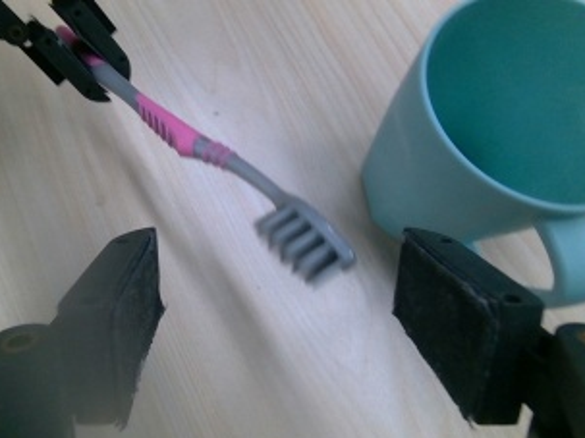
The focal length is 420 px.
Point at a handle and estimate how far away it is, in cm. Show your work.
Location: (570, 236)
Edges: (563, 219), (573, 303)
Apparent size = sqrt((573 - 563)^2 + (303 - 219)^2) = 85 px
True size: about 2.9 cm
Depth = focal length * true size / apparent size = 420 * 2.9 / 85 = 14.3 cm
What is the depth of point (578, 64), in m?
0.169
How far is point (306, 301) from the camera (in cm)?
22.4
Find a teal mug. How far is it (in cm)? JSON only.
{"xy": [510, 149], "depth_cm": 21.0}
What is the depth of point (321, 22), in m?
0.271
